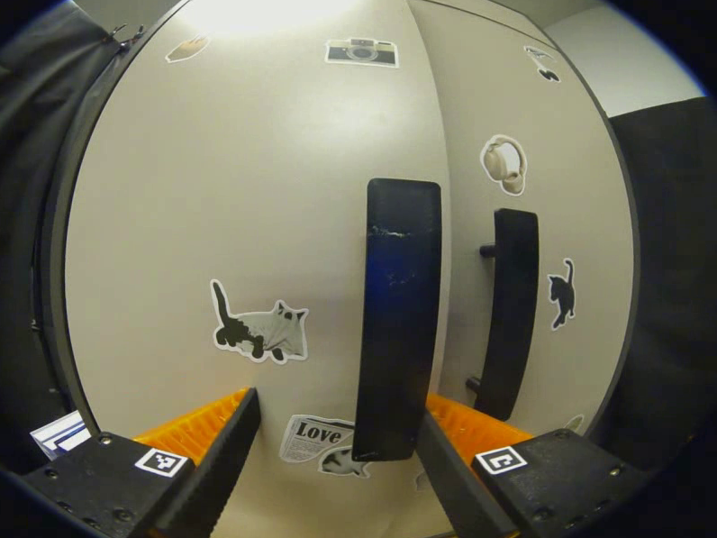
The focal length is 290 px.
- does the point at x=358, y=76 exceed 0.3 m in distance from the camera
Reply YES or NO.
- NO
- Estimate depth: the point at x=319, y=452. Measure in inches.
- 5.7 in
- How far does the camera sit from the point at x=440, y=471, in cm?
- 7.5 cm
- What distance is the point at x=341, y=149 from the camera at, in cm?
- 15.1 cm
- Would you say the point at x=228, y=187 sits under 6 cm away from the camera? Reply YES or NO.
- NO
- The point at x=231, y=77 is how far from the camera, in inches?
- 5.8 in
